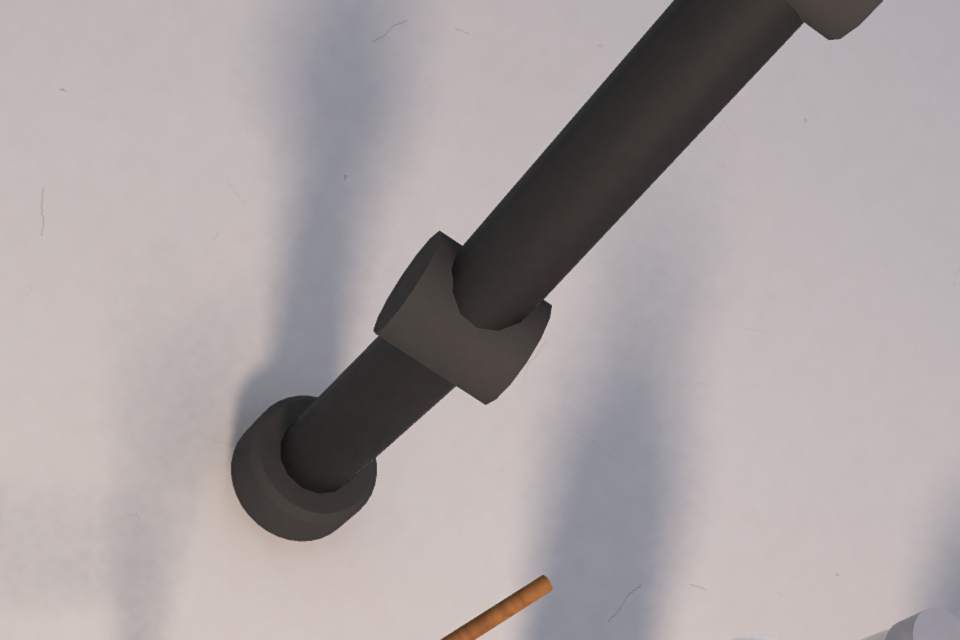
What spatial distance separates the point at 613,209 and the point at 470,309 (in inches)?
3.26

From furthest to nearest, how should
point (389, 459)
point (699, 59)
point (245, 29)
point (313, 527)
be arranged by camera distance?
1. point (245, 29)
2. point (389, 459)
3. point (313, 527)
4. point (699, 59)

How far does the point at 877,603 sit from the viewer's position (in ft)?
3.53

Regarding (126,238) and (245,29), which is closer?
(126,238)

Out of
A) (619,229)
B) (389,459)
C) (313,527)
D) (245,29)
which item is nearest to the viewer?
(313,527)

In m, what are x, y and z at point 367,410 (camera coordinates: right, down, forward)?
(-0.052, 0.042, 0.812)

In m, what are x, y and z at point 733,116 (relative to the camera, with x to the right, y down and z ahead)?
(0.175, -0.140, 1.209)

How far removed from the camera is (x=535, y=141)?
3.645 feet

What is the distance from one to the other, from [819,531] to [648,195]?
24.1cm

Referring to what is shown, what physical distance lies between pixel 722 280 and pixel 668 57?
0.51 m

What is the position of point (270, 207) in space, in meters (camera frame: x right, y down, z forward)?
(-0.119, -0.064, 0.992)

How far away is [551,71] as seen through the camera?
1.15 metres

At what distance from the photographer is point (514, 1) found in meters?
1.16

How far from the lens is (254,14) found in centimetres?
104.9

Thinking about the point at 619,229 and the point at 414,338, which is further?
the point at 619,229

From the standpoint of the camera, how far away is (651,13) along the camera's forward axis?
1216 millimetres

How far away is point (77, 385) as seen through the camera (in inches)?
34.97

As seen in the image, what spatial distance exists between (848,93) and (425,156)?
377 millimetres

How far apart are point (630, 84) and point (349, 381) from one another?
0.23 metres

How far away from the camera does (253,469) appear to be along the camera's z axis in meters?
0.88

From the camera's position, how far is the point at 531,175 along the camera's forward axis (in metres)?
0.70

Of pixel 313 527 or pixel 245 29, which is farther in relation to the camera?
pixel 245 29

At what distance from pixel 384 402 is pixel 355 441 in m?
0.04
